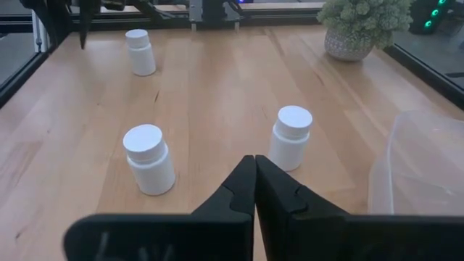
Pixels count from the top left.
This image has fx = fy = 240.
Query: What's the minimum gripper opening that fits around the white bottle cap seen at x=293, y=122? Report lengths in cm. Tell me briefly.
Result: 3.3 centimetres, roughly.
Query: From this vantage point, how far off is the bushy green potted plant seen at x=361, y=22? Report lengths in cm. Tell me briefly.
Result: About 39.6 centimetres from the camera.
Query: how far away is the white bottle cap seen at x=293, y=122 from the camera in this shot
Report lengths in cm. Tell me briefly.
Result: Depth: 24.0 centimetres.
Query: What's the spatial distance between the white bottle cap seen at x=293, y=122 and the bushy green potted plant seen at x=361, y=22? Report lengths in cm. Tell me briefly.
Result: Roughly 28.3 centimetres.
